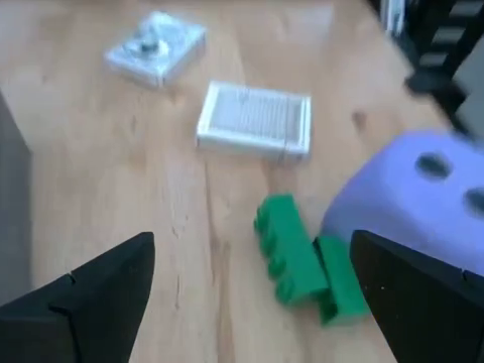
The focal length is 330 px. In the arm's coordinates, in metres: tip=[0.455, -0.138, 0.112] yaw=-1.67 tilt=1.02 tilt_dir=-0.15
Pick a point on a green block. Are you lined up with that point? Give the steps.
Green block: at (299, 263)
Going straight down, the gripper lands at: (224, 330)
Gap right in the image ≈ 0.041 m
Gap up in the image ≈ 0.028 m
Image right, in the arm's axes = (cos(yaw), sin(yaw)) = (cos(-1.67), sin(-1.67)) = (-0.099, -0.995)
Image up, in the arm's axes = (-sin(yaw), cos(yaw)) = (0.995, -0.099)
Move = gap right × image right + gap up × image up = 0.041 × (-0.099, -0.995) + 0.028 × (0.995, -0.099) = (0.024, -0.044) m
Target = tip + move = (0.455, -0.138) + (0.024, -0.044) = (0.479, -0.182) m
Distance to move = √(0.024² + (-0.044)²) = 0.050 m
Lined up (within 0.02 m)? 0.050 ≥ 0.02, so no
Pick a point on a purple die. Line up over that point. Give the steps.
Purple die: at (436, 202)
Going straight down, the gripper lands at: (224, 330)
Gap right in the image ≈ 0.094 m
Gap up in the image ≈ 0.035 m
Image right, in the arm's axes = (cos(yaw), sin(yaw)) = (cos(-1.67), sin(-1.67)) = (-0.099, -0.995)
Image up, in the arm's axes = (-sin(yaw), cos(yaw)) = (0.995, -0.099)
Move = gap right × image right + gap up × image up = 0.094 × (-0.099, -0.995) + 0.035 × (0.995, -0.099) = (0.026, -0.097) m
Target = tip + move = (0.455, -0.138) + (0.026, -0.097) = (0.481, -0.235) m
Distance to move = √(0.026² + (-0.097)²) = 0.100 m
Lined up before moving (within 0.02 m)? 0.100 ≥ 0.02, so no
